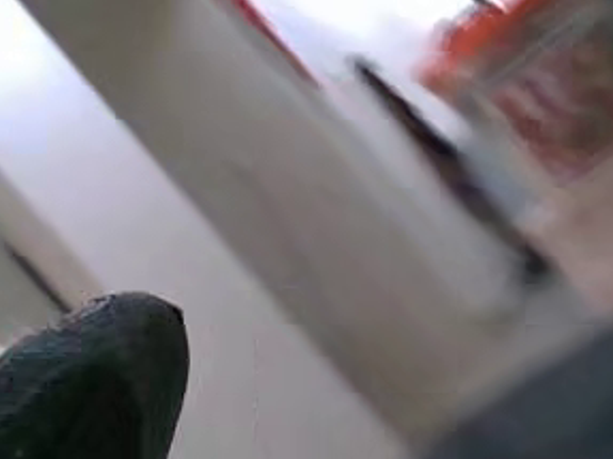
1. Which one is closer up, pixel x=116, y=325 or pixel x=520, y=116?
pixel x=116, y=325
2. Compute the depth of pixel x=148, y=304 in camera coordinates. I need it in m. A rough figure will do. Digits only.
0.10
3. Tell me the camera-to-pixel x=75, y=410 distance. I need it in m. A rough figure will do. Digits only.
0.08
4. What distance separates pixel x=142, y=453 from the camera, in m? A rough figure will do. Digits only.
0.09
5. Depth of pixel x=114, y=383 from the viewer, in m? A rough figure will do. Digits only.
0.08
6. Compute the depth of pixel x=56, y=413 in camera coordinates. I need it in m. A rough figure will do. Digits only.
0.07
